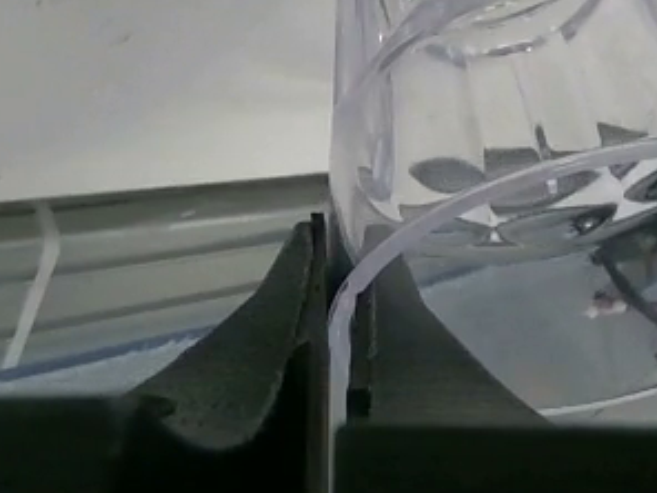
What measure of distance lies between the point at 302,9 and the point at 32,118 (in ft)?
0.220

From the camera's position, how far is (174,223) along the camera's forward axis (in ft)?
0.843

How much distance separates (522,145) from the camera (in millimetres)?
104

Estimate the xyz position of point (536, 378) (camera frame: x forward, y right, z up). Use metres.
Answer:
(0.160, 0.038, -0.024)

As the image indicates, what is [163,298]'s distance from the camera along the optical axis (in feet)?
0.949

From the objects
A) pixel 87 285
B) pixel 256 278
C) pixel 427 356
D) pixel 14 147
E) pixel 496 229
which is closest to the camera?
pixel 427 356

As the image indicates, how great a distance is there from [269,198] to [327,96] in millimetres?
46

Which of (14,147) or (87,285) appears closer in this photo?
(14,147)

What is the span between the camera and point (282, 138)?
249 mm

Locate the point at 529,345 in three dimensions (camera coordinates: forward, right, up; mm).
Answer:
(161, 37, -18)

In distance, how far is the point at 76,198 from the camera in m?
0.233

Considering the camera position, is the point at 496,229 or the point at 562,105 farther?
the point at 496,229

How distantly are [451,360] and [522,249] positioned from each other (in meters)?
0.078

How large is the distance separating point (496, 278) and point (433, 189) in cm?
6.0

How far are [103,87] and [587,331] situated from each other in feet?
0.388

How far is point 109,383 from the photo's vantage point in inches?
12.69

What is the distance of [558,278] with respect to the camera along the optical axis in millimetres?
164

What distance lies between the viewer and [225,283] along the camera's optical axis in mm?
301

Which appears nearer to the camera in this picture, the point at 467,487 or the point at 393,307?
the point at 467,487

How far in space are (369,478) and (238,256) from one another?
0.259 m

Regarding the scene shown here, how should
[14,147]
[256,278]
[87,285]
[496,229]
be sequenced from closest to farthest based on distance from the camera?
1. [496,229]
2. [14,147]
3. [87,285]
4. [256,278]

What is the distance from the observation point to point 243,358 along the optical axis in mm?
91

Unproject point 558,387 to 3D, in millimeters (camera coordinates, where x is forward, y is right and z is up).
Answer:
(160, 42, -26)
